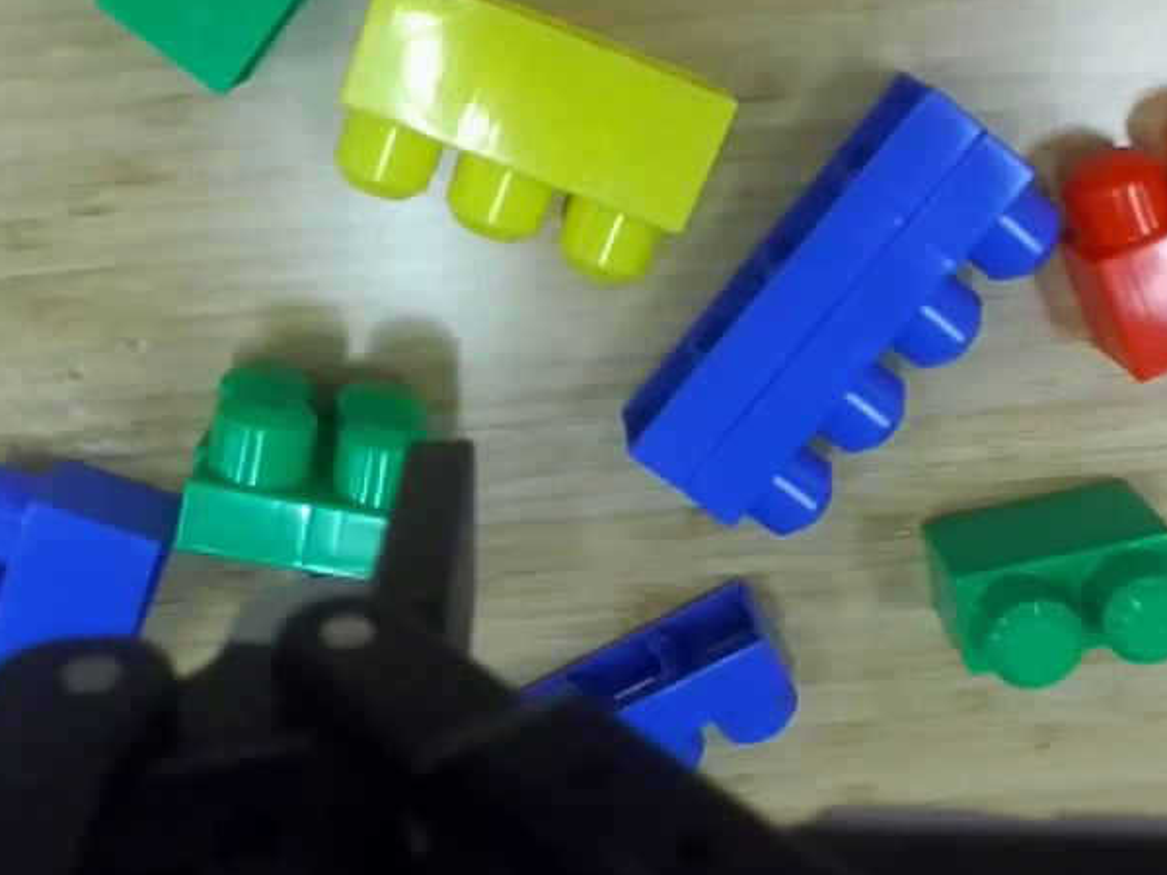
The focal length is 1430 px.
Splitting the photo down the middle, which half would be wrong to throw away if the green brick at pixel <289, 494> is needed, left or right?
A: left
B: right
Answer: A
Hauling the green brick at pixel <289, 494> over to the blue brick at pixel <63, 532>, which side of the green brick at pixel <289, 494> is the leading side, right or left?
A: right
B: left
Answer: B
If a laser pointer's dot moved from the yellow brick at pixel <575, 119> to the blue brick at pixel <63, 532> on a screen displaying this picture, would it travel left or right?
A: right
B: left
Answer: B
